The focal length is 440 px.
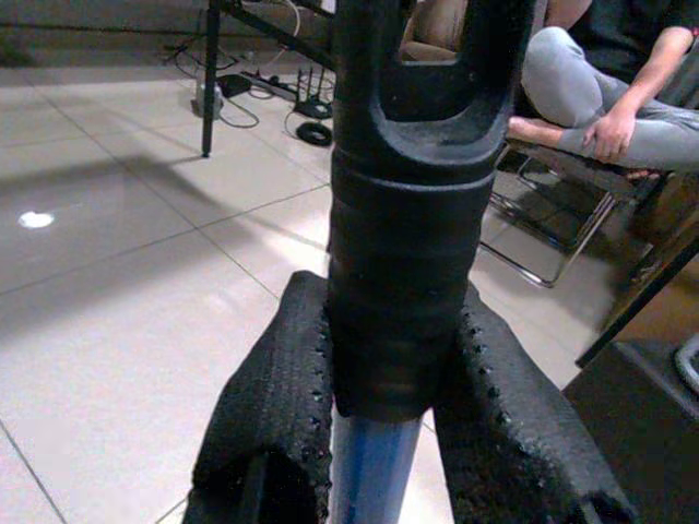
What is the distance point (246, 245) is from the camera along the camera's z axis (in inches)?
44.36

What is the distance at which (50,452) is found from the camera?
64.9cm

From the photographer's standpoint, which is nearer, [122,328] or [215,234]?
[122,328]

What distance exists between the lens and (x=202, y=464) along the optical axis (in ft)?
0.192

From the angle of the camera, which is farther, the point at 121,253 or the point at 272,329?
the point at 121,253

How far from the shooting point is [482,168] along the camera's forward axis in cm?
6.1

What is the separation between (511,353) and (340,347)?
0.028m

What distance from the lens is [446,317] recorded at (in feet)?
0.229

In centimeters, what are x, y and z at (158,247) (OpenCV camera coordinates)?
(-44.5, -2.2, 102.8)

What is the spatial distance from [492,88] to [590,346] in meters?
1.340

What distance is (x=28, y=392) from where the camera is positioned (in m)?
0.705

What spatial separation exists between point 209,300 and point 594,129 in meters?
1.057

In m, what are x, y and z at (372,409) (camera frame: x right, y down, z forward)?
(0.004, 0.028, 0.082)

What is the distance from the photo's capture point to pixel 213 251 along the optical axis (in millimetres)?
1072

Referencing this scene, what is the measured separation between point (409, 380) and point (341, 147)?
0.134 ft

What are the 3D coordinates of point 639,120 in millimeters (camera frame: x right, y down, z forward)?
(731, -344, 1112)

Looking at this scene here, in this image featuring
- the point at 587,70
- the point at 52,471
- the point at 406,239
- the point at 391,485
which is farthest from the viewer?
the point at 587,70

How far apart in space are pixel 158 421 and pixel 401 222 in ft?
2.589

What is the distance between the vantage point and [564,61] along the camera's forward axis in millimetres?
1094

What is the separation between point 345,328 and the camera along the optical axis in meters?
0.074

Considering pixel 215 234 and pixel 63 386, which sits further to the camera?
pixel 215 234

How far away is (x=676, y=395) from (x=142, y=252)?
3.460 ft

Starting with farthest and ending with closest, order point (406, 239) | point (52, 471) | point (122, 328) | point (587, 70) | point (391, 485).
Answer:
point (587, 70) → point (122, 328) → point (52, 471) → point (391, 485) → point (406, 239)
